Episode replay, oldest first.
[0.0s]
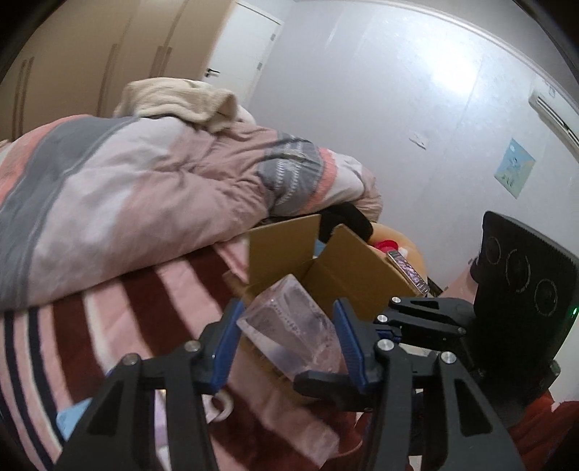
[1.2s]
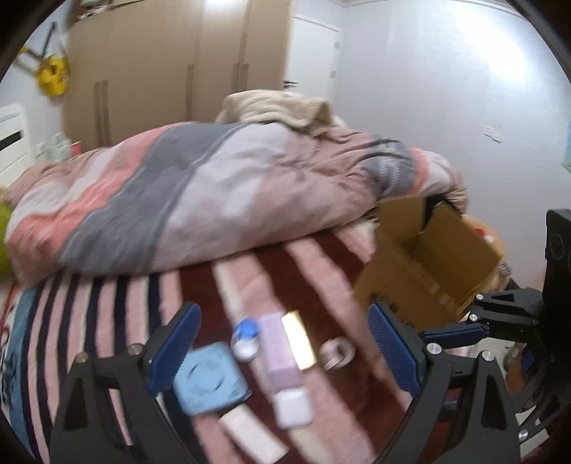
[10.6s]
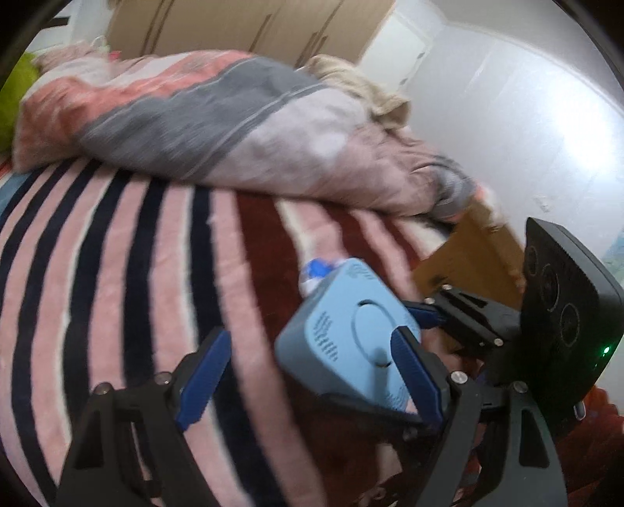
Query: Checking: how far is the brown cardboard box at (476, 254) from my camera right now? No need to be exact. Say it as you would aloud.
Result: Twenty-seven centimetres
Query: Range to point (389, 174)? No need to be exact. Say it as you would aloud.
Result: Forty-six centimetres
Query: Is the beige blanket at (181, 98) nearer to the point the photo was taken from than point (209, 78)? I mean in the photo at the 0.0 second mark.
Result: Yes
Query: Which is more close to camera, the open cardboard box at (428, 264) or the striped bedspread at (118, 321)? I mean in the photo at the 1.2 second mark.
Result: The striped bedspread
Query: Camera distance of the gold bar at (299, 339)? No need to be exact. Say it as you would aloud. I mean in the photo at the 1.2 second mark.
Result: Twenty-nine centimetres
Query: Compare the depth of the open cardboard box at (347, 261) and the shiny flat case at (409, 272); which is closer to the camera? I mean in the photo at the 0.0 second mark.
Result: The open cardboard box
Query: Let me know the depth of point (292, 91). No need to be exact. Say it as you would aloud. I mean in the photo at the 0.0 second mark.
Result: Two hundred five centimetres
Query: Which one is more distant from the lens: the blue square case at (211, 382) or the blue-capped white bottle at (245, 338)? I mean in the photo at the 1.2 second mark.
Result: The blue-capped white bottle
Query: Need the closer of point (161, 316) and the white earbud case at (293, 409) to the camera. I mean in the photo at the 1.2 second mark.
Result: The white earbud case at (293, 409)
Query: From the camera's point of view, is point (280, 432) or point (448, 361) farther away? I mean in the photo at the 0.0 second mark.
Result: Point (280, 432)
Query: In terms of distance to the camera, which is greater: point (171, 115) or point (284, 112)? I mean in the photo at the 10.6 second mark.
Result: Point (284, 112)
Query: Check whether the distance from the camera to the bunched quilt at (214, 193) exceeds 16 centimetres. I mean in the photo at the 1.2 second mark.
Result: Yes
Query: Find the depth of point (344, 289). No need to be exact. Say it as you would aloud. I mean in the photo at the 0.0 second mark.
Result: Thirty-two centimetres
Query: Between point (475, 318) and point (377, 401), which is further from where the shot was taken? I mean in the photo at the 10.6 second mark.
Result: Point (475, 318)
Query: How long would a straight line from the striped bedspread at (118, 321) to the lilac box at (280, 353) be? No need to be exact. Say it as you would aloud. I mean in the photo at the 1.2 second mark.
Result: Twenty-seven centimetres
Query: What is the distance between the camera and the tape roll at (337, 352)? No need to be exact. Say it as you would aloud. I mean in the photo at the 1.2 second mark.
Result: Twenty-seven centimetres
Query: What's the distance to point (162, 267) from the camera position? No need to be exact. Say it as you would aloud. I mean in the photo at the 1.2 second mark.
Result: Thirty-six centimetres
